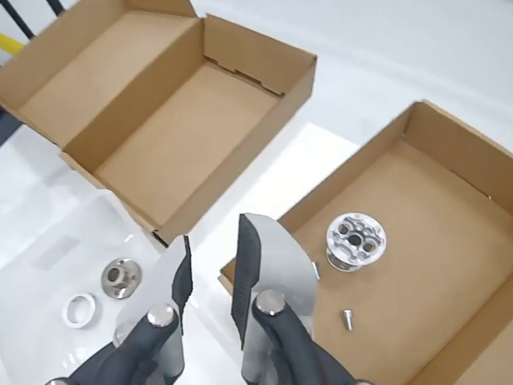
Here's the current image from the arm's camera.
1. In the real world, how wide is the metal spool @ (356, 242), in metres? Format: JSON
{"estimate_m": 0.059}
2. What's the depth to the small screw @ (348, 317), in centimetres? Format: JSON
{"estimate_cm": 32.0}
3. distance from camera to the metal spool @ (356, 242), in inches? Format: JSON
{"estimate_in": 12.2}
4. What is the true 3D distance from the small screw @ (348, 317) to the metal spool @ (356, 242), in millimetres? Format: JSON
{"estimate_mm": 84}
